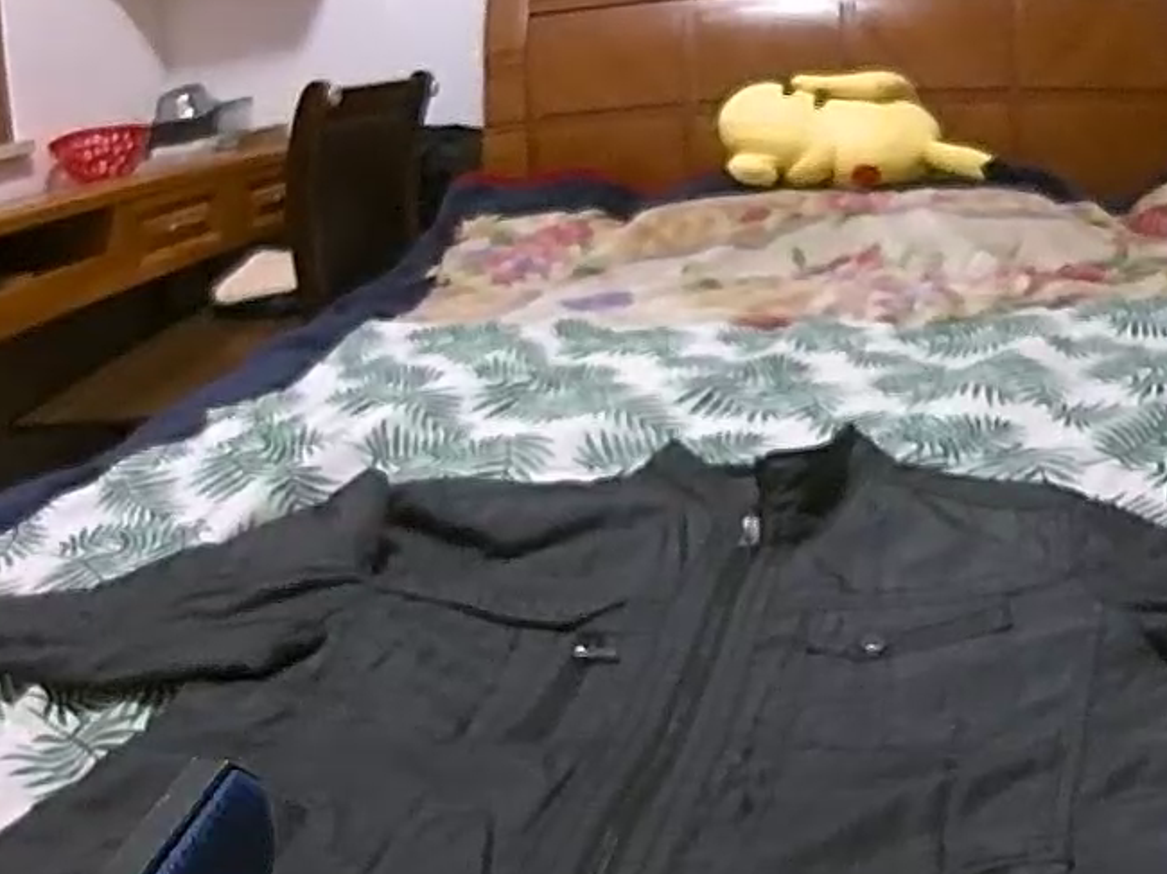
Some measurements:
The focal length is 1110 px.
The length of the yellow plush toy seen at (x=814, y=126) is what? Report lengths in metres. Approximately 0.378 metres
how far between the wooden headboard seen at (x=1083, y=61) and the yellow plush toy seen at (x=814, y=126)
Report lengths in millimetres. Approximately 553 millimetres
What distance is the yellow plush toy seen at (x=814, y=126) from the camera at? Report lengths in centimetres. Approximately 182.9 centimetres
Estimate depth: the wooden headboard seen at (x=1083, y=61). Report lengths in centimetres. Approximately 190.5 centimetres
